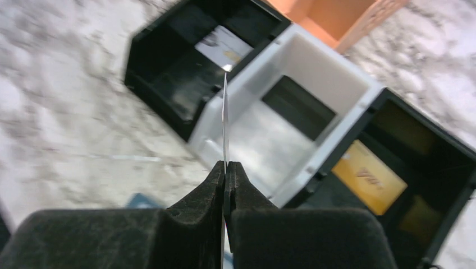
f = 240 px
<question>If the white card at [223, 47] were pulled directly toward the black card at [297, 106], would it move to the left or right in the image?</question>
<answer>right</answer>
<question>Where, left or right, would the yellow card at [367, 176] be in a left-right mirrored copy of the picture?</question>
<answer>left</answer>
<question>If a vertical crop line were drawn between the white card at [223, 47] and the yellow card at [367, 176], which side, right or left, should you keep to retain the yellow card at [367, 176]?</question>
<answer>right</answer>
